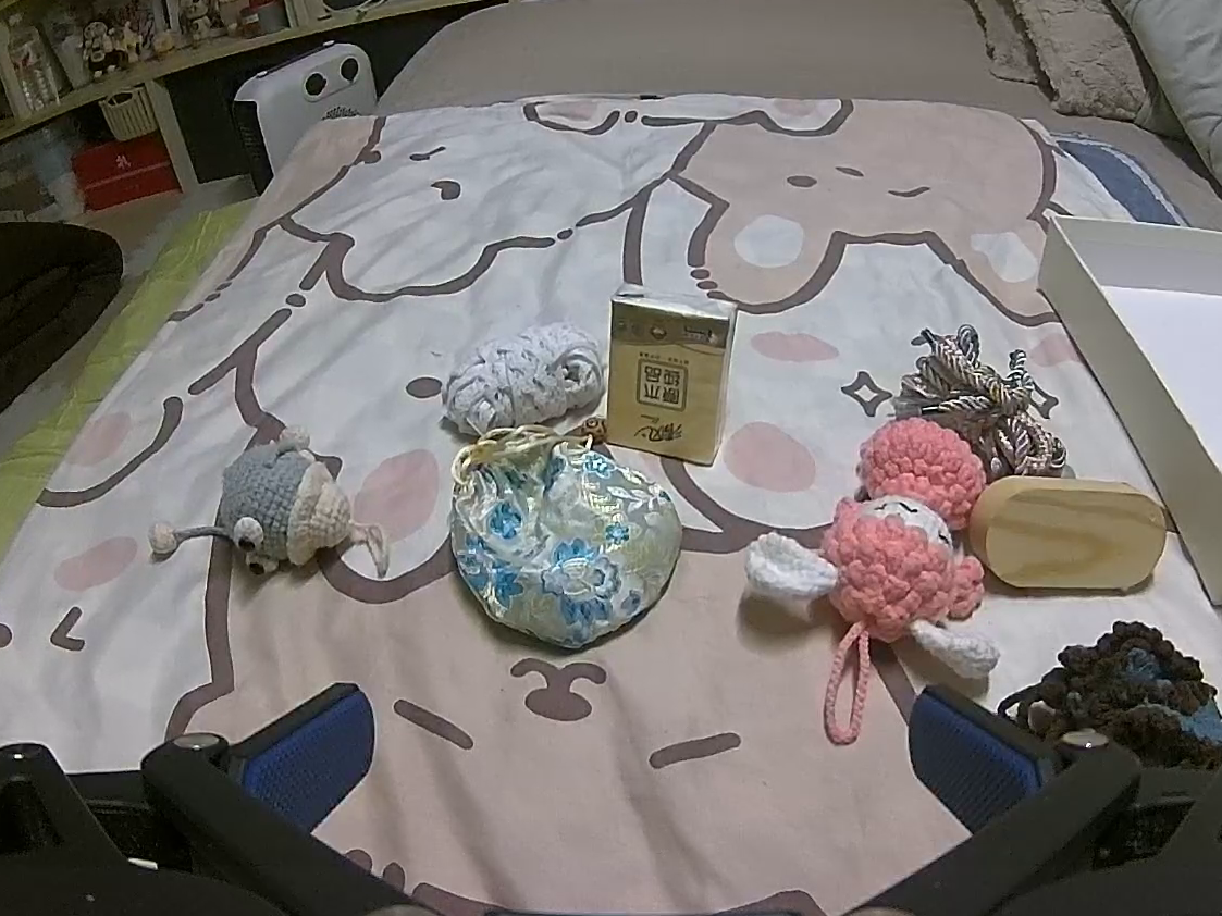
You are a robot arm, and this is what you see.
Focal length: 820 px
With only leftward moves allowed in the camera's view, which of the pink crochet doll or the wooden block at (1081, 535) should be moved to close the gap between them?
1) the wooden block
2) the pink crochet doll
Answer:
1
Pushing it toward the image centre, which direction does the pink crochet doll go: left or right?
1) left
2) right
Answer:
1
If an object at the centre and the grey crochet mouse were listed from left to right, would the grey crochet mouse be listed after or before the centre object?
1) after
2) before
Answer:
2
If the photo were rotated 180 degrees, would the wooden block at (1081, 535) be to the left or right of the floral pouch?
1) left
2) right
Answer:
1
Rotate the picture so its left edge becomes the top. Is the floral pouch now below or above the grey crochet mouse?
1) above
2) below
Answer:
2
